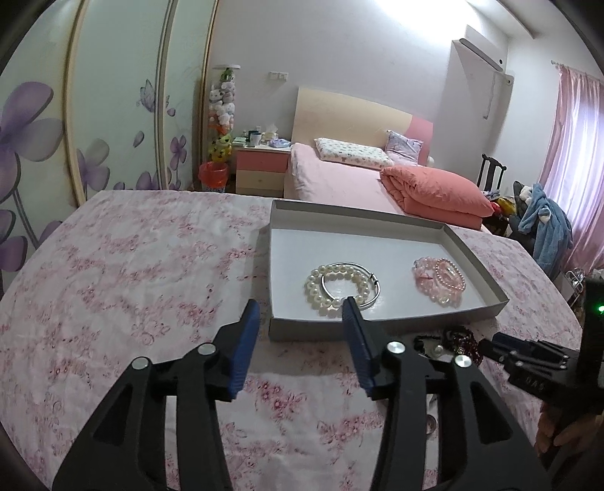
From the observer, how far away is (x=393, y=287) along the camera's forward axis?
0.885ft

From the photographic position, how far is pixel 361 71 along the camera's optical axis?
5.607 feet

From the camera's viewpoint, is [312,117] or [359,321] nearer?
[359,321]

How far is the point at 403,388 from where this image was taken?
0.055 meters

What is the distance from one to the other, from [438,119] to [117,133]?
9.324 ft

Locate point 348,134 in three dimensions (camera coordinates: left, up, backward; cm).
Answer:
(-45.6, 105.7, -201.6)

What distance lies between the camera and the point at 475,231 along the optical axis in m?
0.483

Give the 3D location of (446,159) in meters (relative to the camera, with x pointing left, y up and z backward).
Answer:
(-1.749, 1.031, -2.277)

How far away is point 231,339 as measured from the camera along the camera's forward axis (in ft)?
0.272

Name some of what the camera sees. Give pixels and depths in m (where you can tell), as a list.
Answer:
- bed (359,178): 1.557 m
- pink floral cloth (132,272): 0.218 m
- silver bangle (342,289)
- nightstand (261,166): 1.873 m
- grey tray (381,217): 0.365 m

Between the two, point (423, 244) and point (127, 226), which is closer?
point (127, 226)

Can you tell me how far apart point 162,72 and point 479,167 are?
3.549 meters

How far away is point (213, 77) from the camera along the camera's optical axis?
155.6 centimetres

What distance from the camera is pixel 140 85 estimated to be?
78.0cm

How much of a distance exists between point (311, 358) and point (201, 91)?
2.240 meters

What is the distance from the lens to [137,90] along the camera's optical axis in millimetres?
775

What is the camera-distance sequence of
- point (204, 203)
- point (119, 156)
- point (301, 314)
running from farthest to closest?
point (119, 156) → point (204, 203) → point (301, 314)

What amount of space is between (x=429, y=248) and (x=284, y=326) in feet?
1.006
